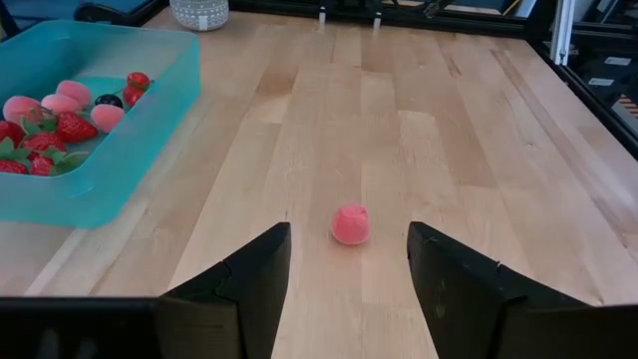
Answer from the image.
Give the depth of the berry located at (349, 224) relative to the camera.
26 cm

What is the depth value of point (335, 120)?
39 cm

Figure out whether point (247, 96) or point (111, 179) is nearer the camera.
Point (111, 179)

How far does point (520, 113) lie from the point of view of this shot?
44 cm

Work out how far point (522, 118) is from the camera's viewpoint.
43 cm

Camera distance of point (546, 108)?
45 cm

